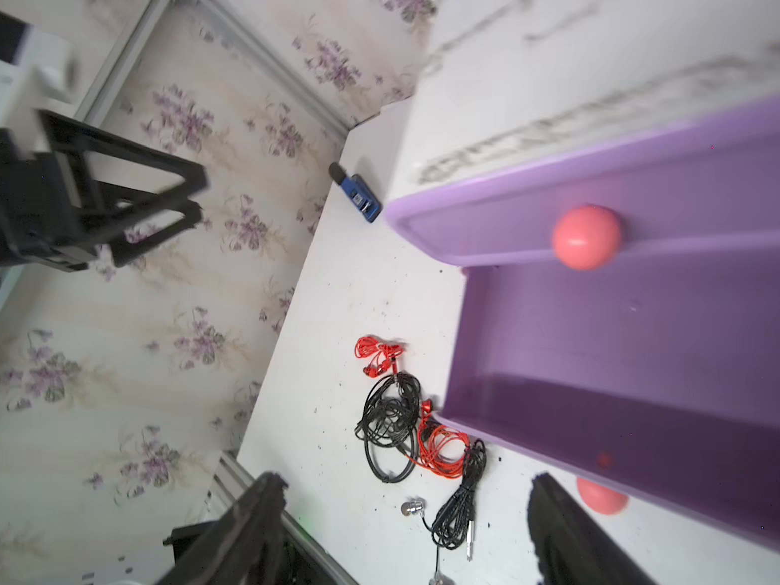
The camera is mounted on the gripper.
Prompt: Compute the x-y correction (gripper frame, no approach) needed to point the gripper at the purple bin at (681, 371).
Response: It's 6.1 inches to the right and 1.1 inches down.

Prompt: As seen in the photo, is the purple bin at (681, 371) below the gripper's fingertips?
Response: No.

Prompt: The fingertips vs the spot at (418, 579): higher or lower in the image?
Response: The fingertips are higher in the image.

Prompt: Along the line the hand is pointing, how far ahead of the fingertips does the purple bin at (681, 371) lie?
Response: 3.5 inches in the pointing direction.

